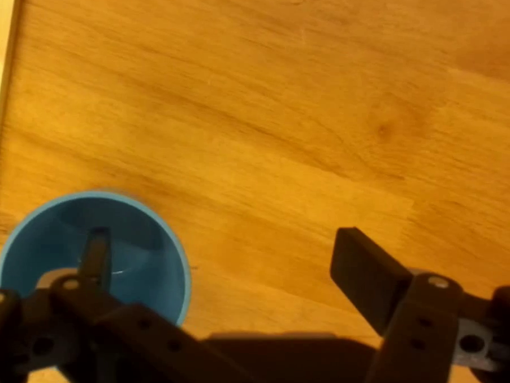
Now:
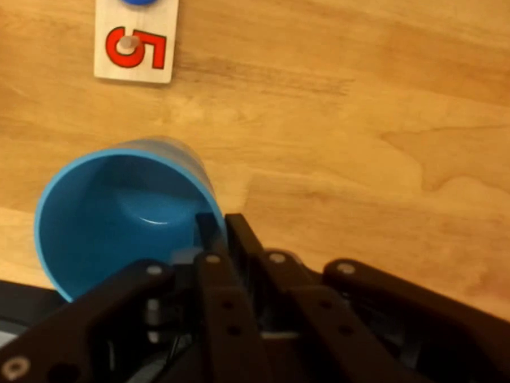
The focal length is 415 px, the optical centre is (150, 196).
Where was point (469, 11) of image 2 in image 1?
[318, 210]
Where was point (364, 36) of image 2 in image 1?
[207, 222]
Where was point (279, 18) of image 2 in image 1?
[111, 190]
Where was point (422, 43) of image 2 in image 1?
[270, 237]
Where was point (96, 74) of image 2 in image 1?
out of view
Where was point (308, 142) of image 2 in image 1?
hidden
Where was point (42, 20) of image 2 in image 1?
out of view
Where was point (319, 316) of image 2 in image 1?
on the gripper
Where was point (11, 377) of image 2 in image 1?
on the gripper
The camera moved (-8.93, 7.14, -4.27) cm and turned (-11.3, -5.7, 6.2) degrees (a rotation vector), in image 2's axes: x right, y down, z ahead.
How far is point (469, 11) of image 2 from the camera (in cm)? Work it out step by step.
Same point in image 1: (318, 210)
Lens distortion: small
Corrected for the turn = (318, 210) rotated by (11.3, 5.7, -6.2) degrees = (368, 104)
Shift in x = 368 - 469 = -101 px
Pixels from centre = 368 - 150 = 218 px
Depth = (focal length × move right - pixels from centre × move ahead) / shift = (415 × (-8.93) - 218 × (-4.27)) / (-101) = (-3705.95 - (-930.86)) / (-101) = -2775.09 / (-101) = 27.5 cm
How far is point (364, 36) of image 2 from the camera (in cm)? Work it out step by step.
Same point in image 1: (207, 222)
Lens distortion: small
Corrected for the turn = (207, 222) rotated by (11.3, 5.7, -6.2) degrees = (249, 131)
Shift in x = 249 - 364 = -115 px
Pixels from centre = 249 - 150 = 99 px
Depth = (focal length × move right - pixels from centre × move ahead) / shift = (415 × (-8.93) - 99 × (-4.27)) / (-115) = (-3705.95 - (-422.73)) / (-115) = -3283.22 / (-115) = 28.5 cm
